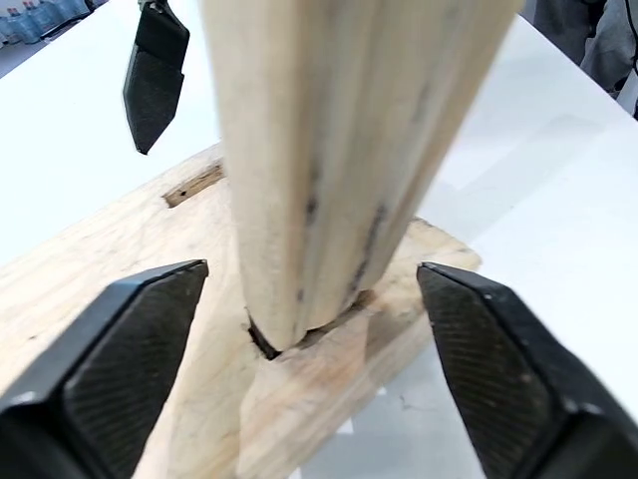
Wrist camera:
What's the depth of the spot at [224, 420] in this frame?
Roughly 3.5 inches.
How far away does the spot at [356, 267] sit from the point where this was shot?
It's 3.3 inches away.
camera to the spot at [241, 345] distance pls
The spot at [241, 345] sits about 4.1 inches away.
What's the range from the camera to the spot at [242, 370]?
Roughly 3.9 inches from the viewpoint.
Let me know the depth of the spot at [369, 356].
About 3.9 inches.
What is the depth value of the spot at [411, 262]?
The camera is 4.4 inches from the spot at [411, 262].
Checking: how far is the spot at [349, 292] from my camera right now?
Depth: 3.6 inches.
